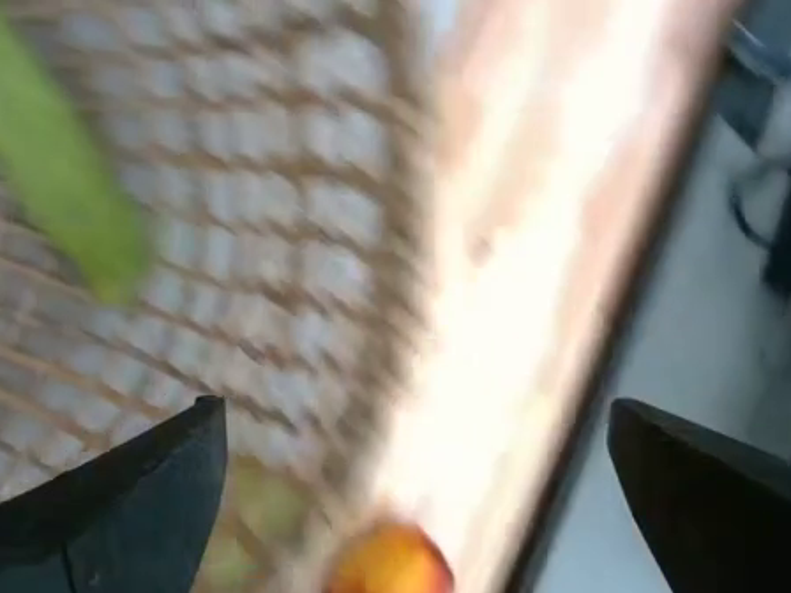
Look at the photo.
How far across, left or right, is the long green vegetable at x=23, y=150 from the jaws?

Left by 6.1 inches.

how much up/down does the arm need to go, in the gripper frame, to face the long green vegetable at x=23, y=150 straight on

Up by 1.6 inches.

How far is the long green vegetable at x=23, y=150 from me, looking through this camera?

9.1 inches.

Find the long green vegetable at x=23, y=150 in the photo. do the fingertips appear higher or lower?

Lower.

